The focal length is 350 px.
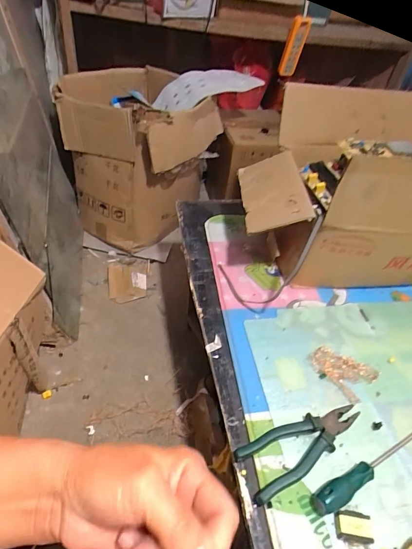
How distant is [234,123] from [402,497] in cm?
120.2

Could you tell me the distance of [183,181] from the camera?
112.3 centimetres

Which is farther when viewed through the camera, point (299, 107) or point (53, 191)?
point (53, 191)

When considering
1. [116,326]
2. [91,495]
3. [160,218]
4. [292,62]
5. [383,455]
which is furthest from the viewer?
[292,62]

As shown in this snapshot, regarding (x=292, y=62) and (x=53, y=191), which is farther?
(x=292, y=62)

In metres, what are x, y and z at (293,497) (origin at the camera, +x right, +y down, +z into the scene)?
(0.114, 0.290, 0.450)

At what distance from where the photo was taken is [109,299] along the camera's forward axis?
40.82 inches

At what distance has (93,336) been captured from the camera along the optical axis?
941mm

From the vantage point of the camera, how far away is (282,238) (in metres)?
0.73

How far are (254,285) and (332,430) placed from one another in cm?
31.7

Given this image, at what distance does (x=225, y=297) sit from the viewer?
693 millimetres

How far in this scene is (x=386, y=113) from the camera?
858mm

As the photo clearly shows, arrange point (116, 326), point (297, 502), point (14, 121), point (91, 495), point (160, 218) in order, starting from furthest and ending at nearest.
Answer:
point (160, 218), point (116, 326), point (14, 121), point (297, 502), point (91, 495)

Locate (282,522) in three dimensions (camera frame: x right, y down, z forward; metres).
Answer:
(0.095, 0.308, 0.429)

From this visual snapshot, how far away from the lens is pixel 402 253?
65.8cm

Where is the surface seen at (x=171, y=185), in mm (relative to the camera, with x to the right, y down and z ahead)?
(-105, -273, 1060)

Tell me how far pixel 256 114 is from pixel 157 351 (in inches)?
43.41

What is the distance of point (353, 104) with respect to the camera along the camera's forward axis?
0.84 m

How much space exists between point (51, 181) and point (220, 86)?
62.4 centimetres

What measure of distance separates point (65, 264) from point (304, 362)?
2.267 feet

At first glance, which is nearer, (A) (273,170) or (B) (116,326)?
(A) (273,170)

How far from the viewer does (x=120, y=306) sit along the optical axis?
102.4cm

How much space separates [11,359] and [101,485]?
48.5 cm
